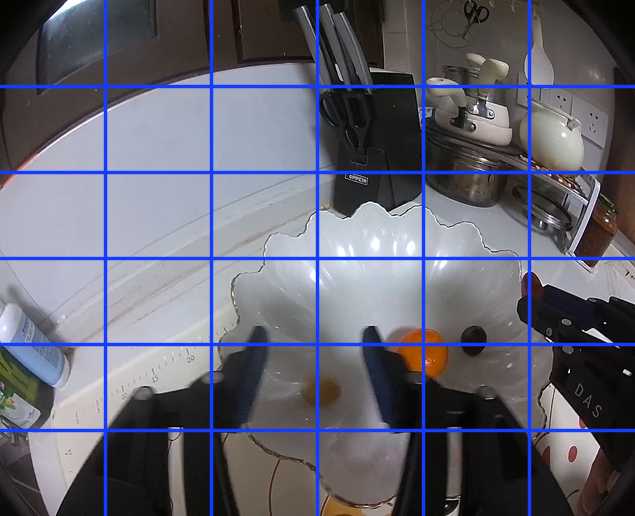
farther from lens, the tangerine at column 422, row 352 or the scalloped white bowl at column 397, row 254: scalloped white bowl
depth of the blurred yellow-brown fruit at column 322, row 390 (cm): 18.1
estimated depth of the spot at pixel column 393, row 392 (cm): 7.4
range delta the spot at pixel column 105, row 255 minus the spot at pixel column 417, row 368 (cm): 6.3
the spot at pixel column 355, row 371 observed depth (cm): 19.6
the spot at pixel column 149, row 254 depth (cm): 26.8
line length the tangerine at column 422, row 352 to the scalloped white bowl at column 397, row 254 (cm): 13.0
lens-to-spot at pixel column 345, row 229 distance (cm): 26.5
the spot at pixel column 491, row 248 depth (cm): 31.0
